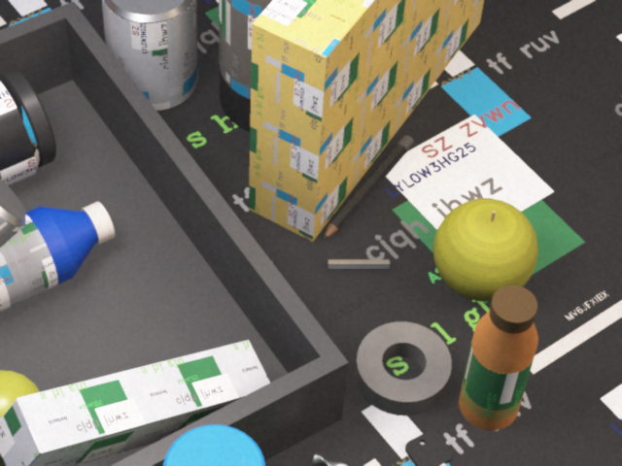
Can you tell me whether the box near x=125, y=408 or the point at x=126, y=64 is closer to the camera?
Looks like the box near x=125, y=408.
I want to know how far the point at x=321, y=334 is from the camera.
Its depth is about 106.5 cm.
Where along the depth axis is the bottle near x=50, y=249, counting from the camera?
The bottle near x=50, y=249 sits about 112.5 cm away.
